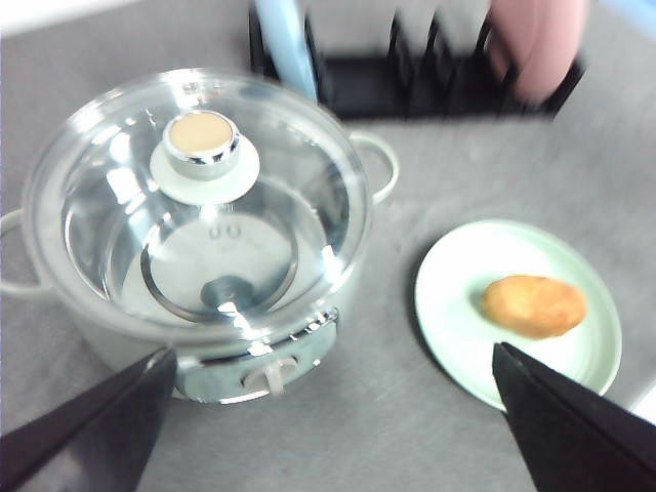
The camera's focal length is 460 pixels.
Question: To get the potato over to the black rack at (397, 84), would it have to go right or left in the image?
Answer: left

Question: From the camera's point of view, does the black rack at (397, 84) need to move closer or farther to get to the potato?
Answer: closer

Question: If the gripper fingers can only open to 0.1 m, is the potato too wide to fit between them?
Answer: no

